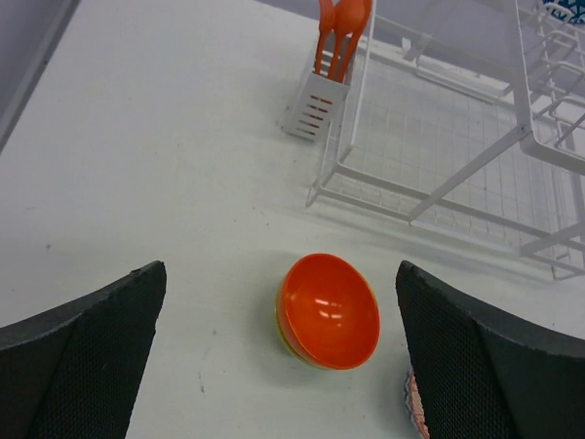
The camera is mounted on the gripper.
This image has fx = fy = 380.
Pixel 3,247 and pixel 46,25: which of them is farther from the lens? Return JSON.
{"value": "pixel 46,25"}

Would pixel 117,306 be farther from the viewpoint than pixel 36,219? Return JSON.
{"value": false}

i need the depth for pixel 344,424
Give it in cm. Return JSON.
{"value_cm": 38.7}

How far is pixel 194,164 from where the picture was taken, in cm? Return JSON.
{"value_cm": 47.5}

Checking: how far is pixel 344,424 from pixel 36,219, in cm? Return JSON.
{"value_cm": 38.8}

